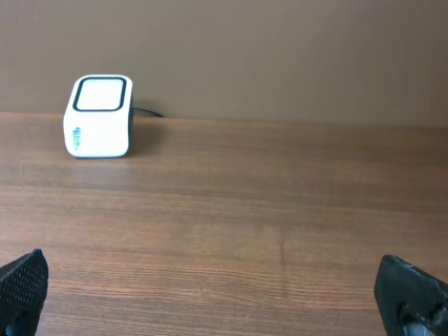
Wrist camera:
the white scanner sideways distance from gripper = Left 16.2cm
